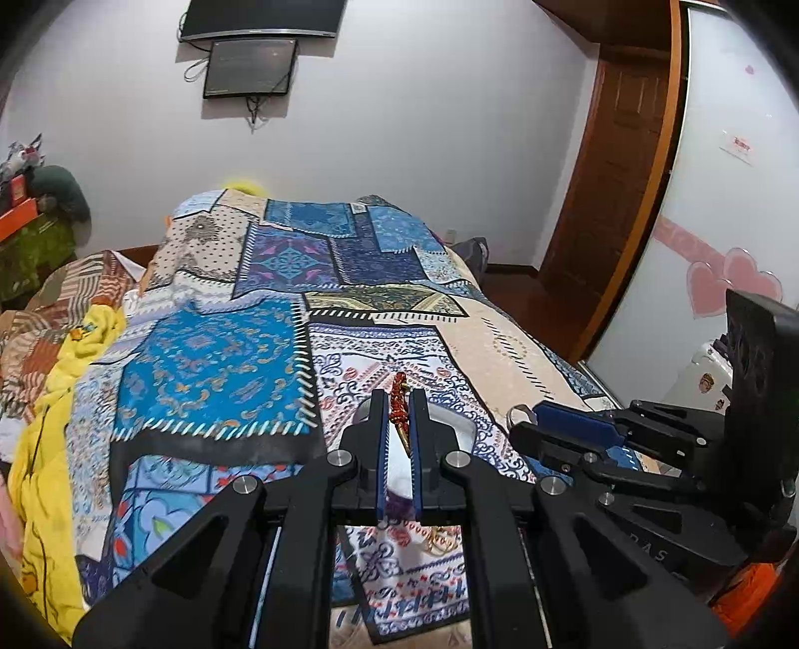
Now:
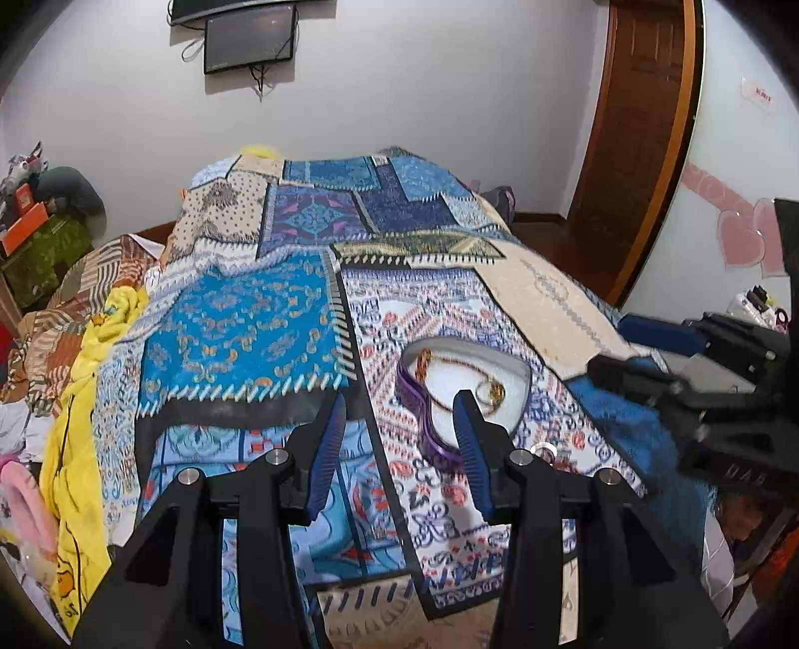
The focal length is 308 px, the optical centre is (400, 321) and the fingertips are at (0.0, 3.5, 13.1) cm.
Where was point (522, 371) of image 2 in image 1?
[469, 428]
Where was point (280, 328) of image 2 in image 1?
[249, 373]
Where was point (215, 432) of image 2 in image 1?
[186, 464]
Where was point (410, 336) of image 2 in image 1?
[368, 391]
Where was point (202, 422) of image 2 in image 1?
[174, 454]
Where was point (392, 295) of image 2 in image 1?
[355, 350]
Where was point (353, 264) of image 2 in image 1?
[321, 316]
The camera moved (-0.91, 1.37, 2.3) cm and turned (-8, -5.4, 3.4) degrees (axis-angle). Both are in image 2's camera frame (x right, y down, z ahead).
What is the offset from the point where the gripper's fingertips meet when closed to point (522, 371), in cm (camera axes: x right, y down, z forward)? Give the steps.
Match in image 1: (469, 428)
Lens distortion: too large to triangulate
Depth: about 21.8 cm
Right of the camera: about 9.3 cm
Down from the camera: about 3.8 cm
Offset = (right, down, depth) - fingertips = (9.3, 3.8, 21.8) - (0.0, 3.5, 13.1) = (9.3, 0.3, 8.7) cm
Between the fingers? no
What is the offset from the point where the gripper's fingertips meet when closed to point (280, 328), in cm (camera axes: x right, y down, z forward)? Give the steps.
Match in image 1: (249, 373)
Lens distortion: too large to triangulate
Depth: about 28.1 cm
Right of the camera: about -11.5 cm
Down from the camera: about 0.7 cm
Offset = (right, down, depth) - fingertips = (-11.5, 0.7, 28.1) - (0.0, 3.5, 13.1) = (-11.5, -2.8, 15.0) cm
Between the fingers? no
